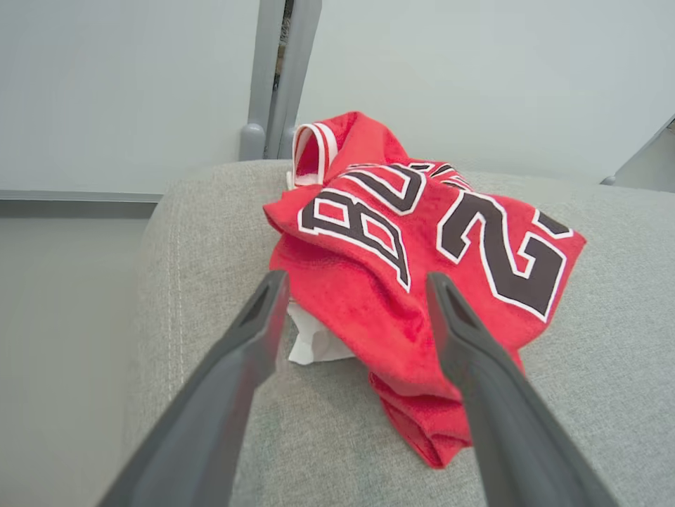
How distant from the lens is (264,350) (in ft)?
0.28

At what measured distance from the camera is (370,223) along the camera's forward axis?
0.14m

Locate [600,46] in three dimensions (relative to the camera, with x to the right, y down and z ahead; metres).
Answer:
(0.456, -0.359, 0.562)

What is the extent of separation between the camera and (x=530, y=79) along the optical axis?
587 millimetres

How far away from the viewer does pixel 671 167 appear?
183.7 centimetres

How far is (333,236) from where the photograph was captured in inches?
5.10

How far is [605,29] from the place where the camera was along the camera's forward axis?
53.9 centimetres

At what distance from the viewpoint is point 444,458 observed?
146 millimetres

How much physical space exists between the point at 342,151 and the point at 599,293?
254mm

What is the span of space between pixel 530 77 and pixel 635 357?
1.721 ft

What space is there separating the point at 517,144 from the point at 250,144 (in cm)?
54.4

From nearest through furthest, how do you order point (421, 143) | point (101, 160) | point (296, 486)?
point (296, 486)
point (101, 160)
point (421, 143)

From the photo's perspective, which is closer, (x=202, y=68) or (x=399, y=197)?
(x=399, y=197)

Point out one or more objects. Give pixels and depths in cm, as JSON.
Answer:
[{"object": "jersey", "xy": [352, 296], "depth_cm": 13.0}, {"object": "seat", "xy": [633, 353], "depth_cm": 24.9}]

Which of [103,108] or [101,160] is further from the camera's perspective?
[101,160]

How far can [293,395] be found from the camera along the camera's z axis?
0.17 meters

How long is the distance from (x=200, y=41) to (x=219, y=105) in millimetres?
87

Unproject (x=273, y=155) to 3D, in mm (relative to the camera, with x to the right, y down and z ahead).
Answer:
(-106, -165, 577)
